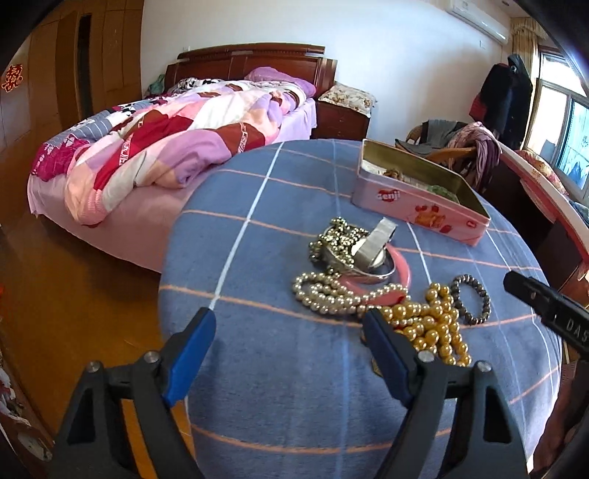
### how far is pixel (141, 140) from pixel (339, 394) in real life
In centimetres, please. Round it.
approx 82 cm

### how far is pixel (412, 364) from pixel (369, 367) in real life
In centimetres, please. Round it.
approx 7 cm

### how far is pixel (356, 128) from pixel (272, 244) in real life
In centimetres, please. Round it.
approx 209 cm

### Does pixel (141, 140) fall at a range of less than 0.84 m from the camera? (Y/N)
Y.

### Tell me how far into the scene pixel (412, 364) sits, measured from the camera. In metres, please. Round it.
I'd estimate 0.06 m.

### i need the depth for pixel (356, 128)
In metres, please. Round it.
Around 1.81 m.

